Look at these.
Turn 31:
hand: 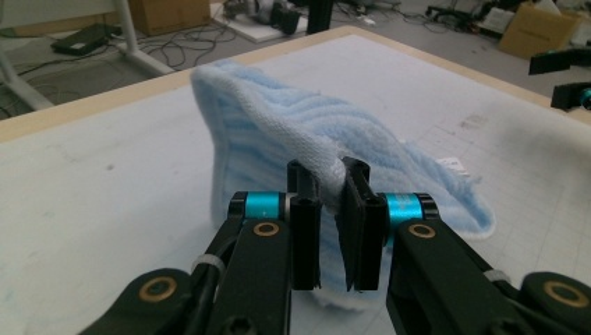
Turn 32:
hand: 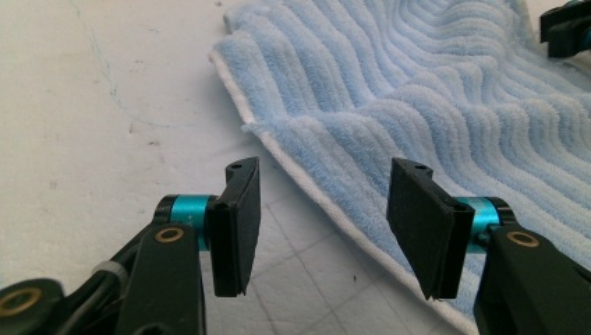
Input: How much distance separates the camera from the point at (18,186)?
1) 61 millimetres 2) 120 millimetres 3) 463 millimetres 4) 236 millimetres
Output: 2
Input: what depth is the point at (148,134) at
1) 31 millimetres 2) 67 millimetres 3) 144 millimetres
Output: 3
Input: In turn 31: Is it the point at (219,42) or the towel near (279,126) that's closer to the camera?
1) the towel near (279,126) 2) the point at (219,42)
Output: 1
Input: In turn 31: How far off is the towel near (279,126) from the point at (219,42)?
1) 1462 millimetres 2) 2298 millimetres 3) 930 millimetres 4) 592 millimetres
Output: 2
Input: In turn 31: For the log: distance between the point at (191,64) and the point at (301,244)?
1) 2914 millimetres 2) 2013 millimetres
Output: 2
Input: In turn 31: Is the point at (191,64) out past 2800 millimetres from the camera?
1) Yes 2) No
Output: 2
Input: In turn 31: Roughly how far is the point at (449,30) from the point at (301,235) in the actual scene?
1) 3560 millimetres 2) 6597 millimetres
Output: 1
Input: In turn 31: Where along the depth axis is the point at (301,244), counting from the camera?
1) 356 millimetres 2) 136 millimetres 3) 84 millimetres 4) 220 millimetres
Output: 3
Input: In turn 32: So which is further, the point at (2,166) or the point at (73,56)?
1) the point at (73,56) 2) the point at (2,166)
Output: 1
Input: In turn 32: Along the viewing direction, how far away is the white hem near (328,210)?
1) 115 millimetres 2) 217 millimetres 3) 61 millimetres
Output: 1
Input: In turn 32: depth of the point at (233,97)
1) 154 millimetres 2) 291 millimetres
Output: 1
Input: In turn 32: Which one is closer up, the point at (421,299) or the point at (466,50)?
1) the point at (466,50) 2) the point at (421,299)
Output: 2
